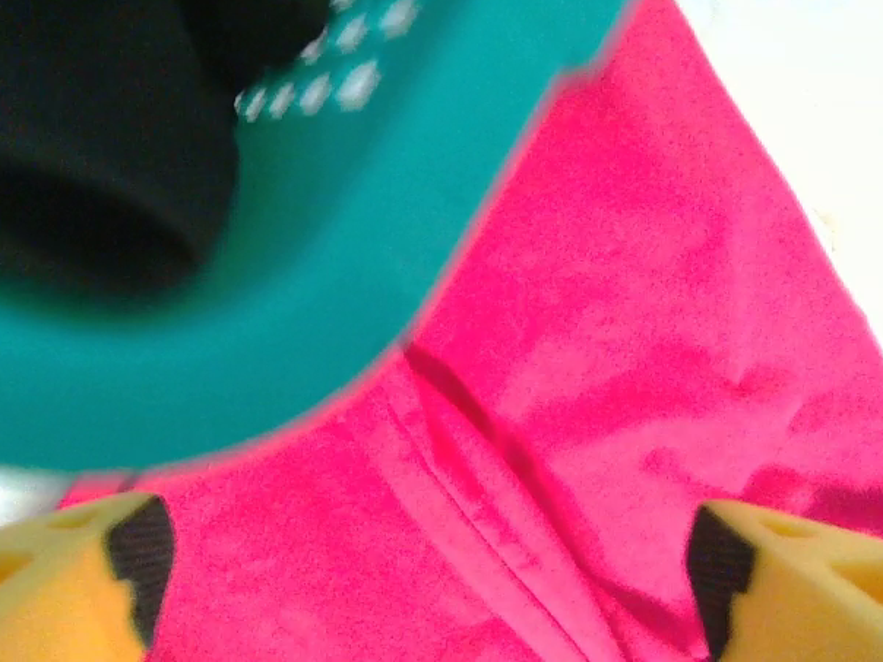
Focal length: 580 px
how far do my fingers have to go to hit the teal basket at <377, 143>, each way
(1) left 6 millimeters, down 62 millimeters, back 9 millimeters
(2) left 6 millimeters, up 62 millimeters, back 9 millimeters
2
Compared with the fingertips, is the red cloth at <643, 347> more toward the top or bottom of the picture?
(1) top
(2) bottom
1
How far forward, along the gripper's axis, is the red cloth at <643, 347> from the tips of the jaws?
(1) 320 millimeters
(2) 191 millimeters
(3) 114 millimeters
3
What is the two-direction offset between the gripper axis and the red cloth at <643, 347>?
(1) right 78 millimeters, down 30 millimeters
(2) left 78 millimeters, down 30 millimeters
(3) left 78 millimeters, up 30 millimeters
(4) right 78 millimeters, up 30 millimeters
1
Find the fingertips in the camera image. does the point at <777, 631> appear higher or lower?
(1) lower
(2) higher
1
